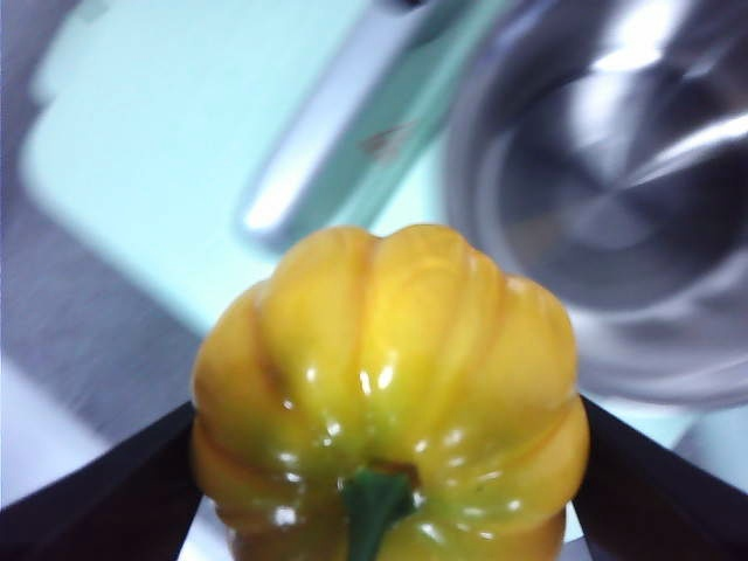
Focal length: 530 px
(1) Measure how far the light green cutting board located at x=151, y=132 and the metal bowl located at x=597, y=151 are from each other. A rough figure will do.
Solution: Around 21 centimetres.
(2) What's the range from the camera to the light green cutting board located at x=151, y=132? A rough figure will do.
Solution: Around 25 centimetres.
